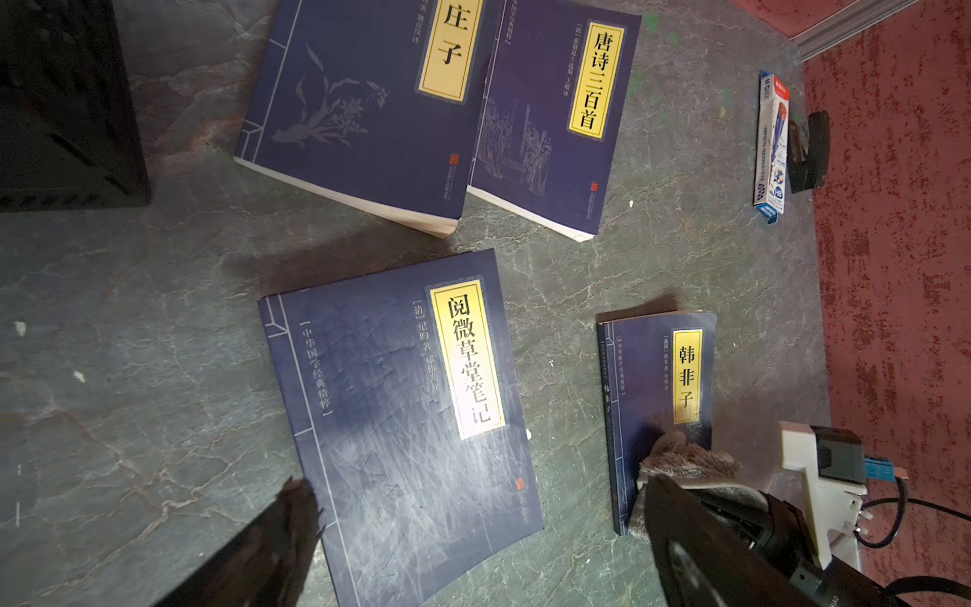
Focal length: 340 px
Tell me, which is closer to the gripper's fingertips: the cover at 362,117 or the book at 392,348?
the book

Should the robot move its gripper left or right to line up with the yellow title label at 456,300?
left

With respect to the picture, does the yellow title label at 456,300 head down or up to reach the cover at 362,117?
up

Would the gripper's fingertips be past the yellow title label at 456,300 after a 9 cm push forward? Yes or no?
no

